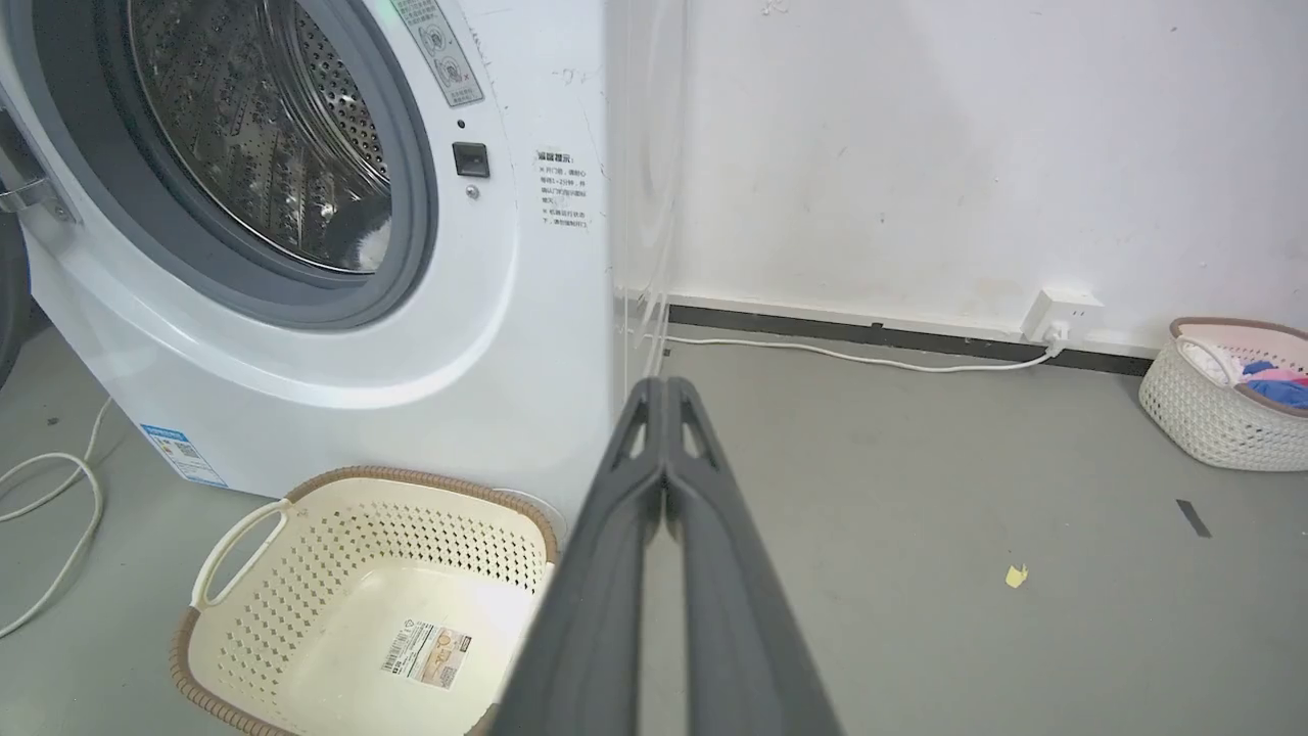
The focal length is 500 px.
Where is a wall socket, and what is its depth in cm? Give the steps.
Location: (1065, 305)
Edges: (1029, 312), (1098, 324)
Apparent span = sqrt((1098 - 1029)^2 + (324 - 312)^2) = 70 px
Actual span: about 11.7 cm
Distance from the camera = focal length * actual span / apparent span = 500 * 11.7 / 70 = 83.6 cm
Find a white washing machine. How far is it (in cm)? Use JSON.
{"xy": [342, 187], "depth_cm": 58.2}
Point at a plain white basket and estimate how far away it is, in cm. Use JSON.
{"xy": [1201, 402], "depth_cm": 74.5}
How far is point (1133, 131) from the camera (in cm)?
69.3
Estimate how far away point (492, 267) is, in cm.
38.0
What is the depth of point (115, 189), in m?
0.405
